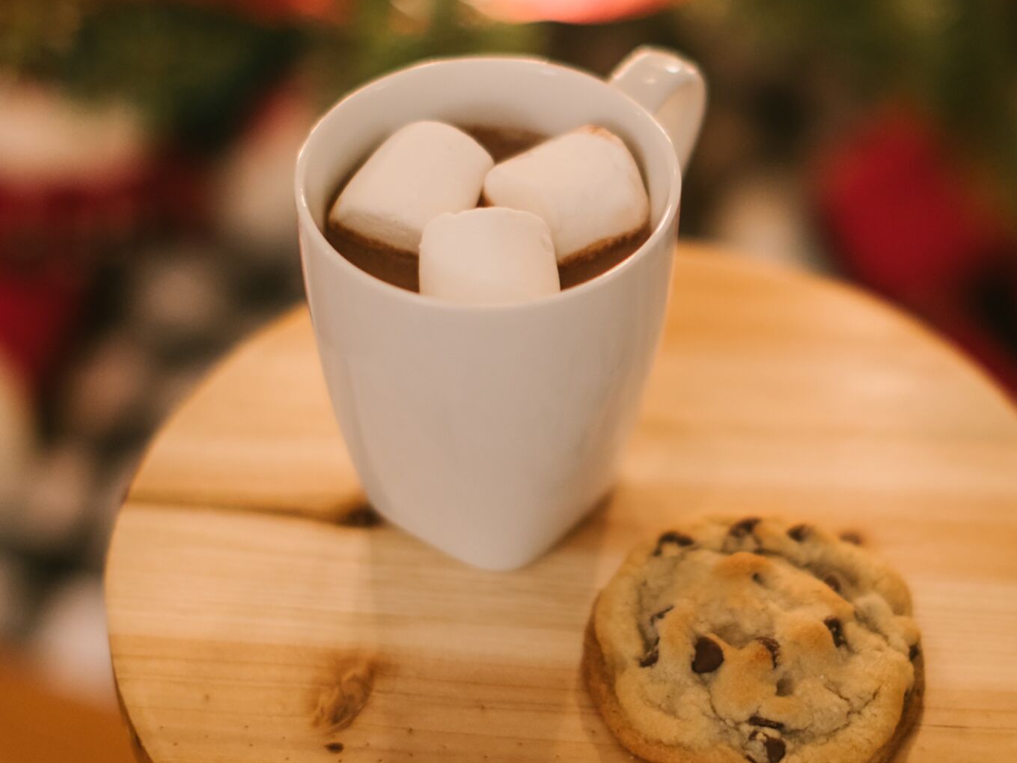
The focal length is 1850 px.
### Tell me whether the surface at column 199, row 335 is closer to the camera than the hot chocolate.
A. Yes
B. No
B.

### Tell me whether the surface at column 838, row 179 is closer to the camera than the chocolate chip cookie.
A. Yes
B. No
B.

### Tell me whether the surface at column 286, row 469 is closer to the camera than the white ceramic mug.
A. Yes
B. No
B.

